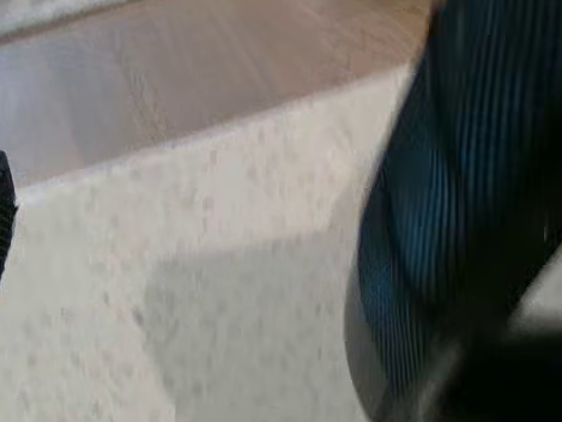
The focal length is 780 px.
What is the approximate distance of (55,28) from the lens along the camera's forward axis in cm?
152.9

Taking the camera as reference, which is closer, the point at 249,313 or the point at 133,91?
the point at 249,313

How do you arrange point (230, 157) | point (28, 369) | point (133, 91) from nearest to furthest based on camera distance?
1. point (28, 369)
2. point (230, 157)
3. point (133, 91)

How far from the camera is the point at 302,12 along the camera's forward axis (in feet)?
5.083

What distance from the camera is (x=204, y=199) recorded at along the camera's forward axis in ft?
0.797

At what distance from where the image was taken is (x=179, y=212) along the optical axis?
0.240 m

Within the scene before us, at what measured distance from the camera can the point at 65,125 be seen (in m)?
1.383

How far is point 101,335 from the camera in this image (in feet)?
0.708

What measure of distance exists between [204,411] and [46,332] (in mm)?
52

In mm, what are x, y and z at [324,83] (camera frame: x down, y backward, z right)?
(-237, -1433, 78)

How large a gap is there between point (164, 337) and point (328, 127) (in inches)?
3.63

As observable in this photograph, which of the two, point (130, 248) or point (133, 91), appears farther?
point (133, 91)

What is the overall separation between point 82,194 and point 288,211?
0.220 ft

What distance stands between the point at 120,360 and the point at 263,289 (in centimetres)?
4.5

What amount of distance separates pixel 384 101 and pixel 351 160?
33 mm

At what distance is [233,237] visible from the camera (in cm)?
23.5

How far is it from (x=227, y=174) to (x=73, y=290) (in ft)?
0.201

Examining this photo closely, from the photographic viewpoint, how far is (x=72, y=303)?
22.1cm

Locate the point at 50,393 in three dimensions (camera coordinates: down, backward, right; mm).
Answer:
(50, -205, -63)

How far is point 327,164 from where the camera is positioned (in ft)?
0.826

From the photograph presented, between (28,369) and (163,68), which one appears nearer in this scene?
(28,369)

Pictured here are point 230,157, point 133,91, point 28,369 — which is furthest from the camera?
point 133,91

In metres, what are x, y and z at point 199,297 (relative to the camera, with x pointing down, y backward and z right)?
(0.025, -0.223, -0.024)
